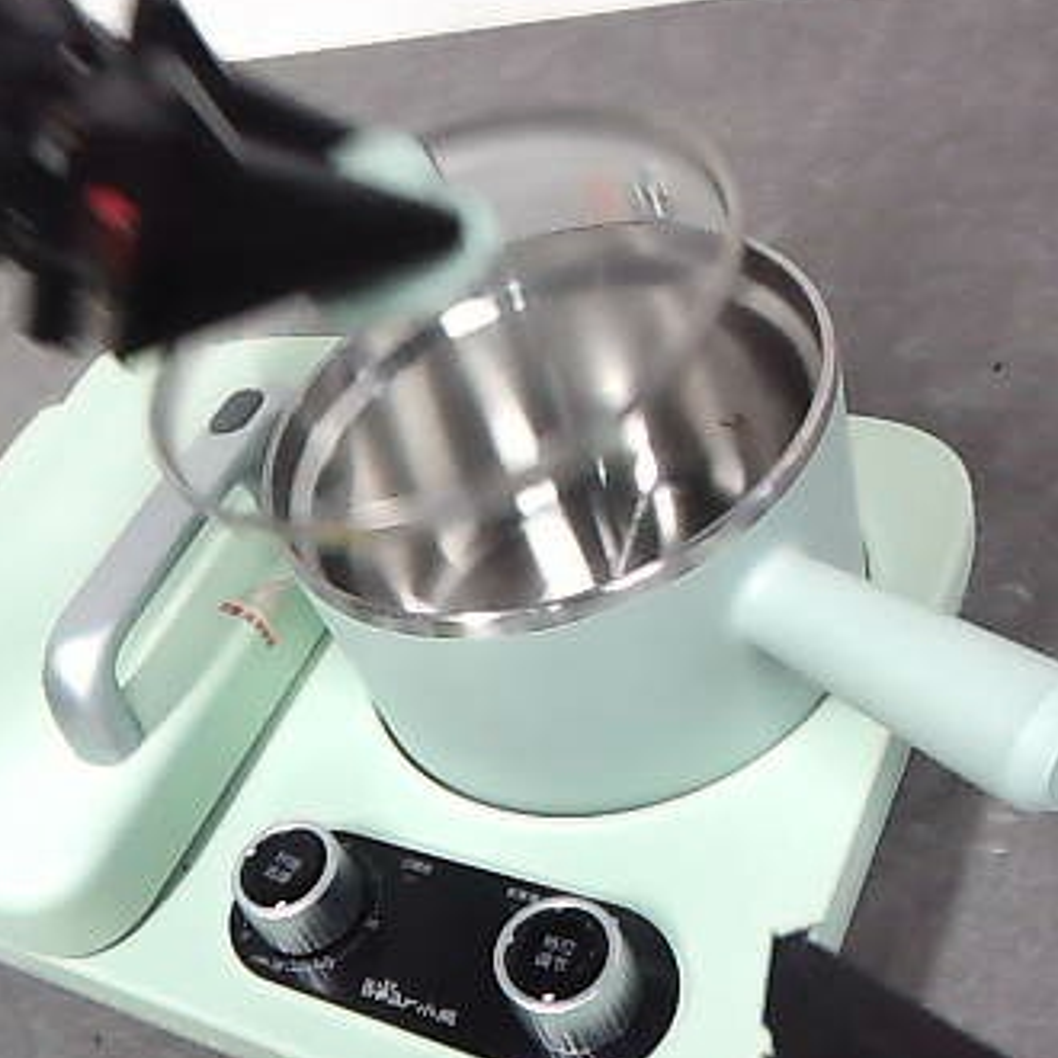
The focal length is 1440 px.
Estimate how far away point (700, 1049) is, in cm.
34.4
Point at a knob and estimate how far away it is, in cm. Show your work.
Location: (562, 957)
Edges: (533, 906), (604, 1046)
Size in the image = √((604 − 533)² + (1046 − 906)²) = 157 px
Physical size ≈ 3.7 cm
Depth = focal length × physical size ÷ size in the image = 1440 × 3.7 ÷ 157 = 33.9 cm
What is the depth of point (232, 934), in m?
0.418
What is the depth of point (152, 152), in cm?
31.3
